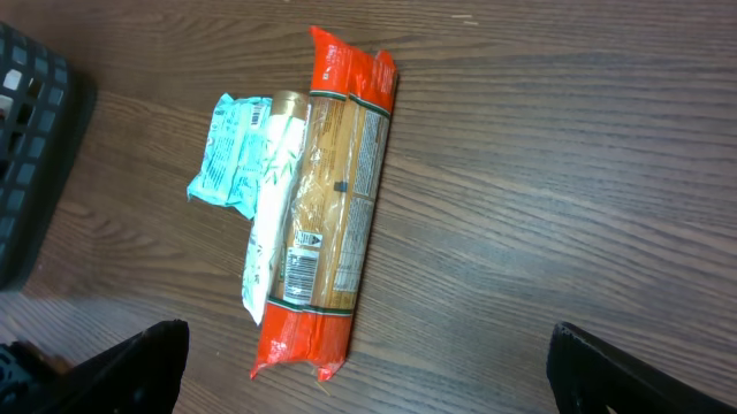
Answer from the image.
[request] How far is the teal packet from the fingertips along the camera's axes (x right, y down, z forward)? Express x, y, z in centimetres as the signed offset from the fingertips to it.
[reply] (-14.4, -5.5, 28.6)
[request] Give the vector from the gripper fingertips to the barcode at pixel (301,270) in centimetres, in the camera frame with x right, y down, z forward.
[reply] (-5.2, 1.9, 21.1)
